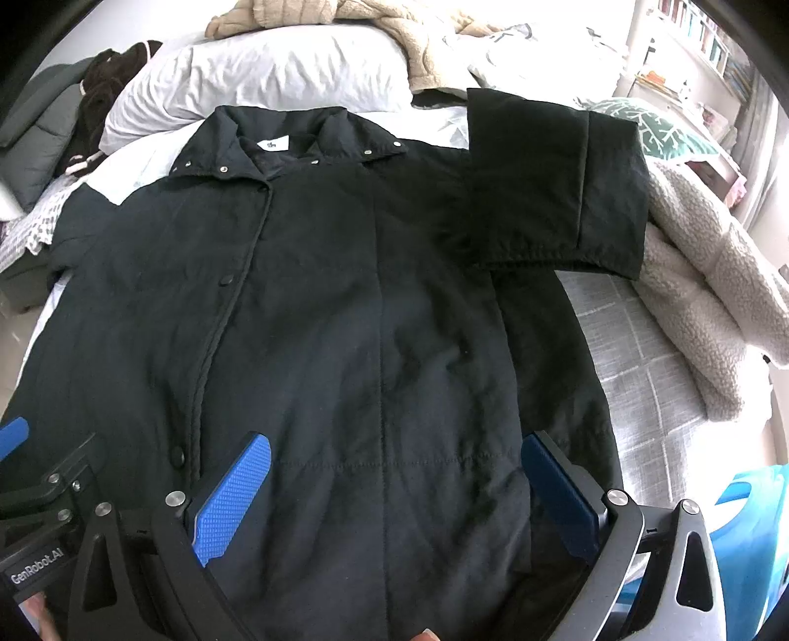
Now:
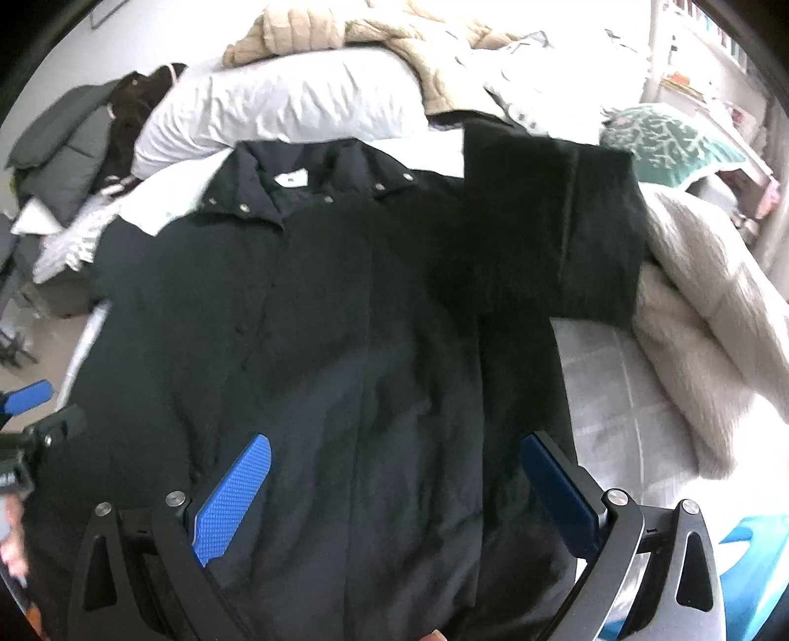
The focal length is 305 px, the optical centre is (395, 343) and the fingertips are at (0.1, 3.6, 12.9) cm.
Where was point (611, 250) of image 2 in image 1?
[622, 207]
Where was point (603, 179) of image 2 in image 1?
[613, 142]
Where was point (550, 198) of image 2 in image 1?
[564, 156]
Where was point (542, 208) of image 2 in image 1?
[558, 164]
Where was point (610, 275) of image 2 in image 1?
[622, 229]
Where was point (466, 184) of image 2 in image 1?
[473, 144]
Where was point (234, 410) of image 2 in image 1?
[224, 370]
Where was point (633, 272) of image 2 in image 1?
[641, 228]
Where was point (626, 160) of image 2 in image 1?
[632, 127]
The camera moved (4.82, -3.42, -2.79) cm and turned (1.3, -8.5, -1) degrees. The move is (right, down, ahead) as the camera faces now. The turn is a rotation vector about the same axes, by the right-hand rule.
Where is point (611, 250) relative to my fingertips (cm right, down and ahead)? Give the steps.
In image 1: (622, 207)
Lens distortion: too large to triangulate
Depth ~ 17.6 cm
Right of the camera ~ 16.0 cm
Down from the camera ~ -6.8 cm
Offset = (right, down, depth) - fingertips = (16.0, -6.8, 17.6) - (0.1, 3.6, 12.9) = (15.9, -10.4, 4.7) cm
If I closed now, would that point be between the fingertips? no
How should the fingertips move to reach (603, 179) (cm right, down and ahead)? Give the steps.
In image 1: (613, 142)
Lens distortion: too large to triangulate
Depth ~ 16.3 cm
Right of the camera ~ 15.6 cm
Down from the camera ~ -12.2 cm
Offset = (right, down, depth) - fingertips = (15.6, -12.2, 16.3) - (0.1, 3.6, 12.9) = (15.5, -15.8, 3.4) cm
If I closed now, would that point be between the fingertips? no
